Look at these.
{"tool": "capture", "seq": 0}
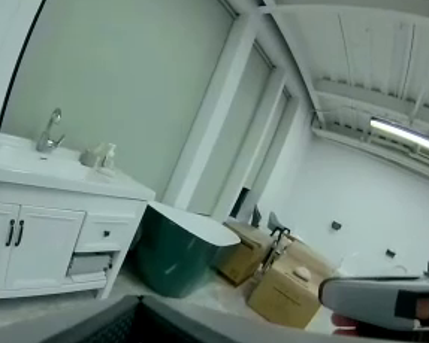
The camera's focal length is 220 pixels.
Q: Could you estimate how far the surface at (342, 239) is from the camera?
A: 4.4 m.
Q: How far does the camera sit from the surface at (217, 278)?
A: 2.3 m.
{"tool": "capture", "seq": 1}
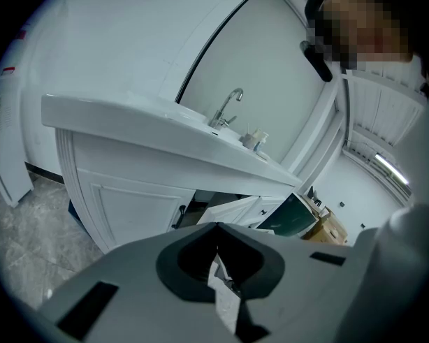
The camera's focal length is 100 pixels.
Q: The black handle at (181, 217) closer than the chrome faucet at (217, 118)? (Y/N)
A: Y.
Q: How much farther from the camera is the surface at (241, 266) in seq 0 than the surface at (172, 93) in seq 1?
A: 1.8 m.
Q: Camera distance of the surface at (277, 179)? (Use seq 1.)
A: 0.4 m.
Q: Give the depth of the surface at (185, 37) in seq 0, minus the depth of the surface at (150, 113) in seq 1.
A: 1.7 m.
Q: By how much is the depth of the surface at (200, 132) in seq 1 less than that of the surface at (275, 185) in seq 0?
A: 4.0 m.
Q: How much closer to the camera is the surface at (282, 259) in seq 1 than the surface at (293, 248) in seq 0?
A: 2.4 m.
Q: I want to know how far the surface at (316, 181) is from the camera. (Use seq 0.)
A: 4.8 m.
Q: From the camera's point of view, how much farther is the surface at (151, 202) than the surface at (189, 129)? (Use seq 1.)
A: 0.1 m.
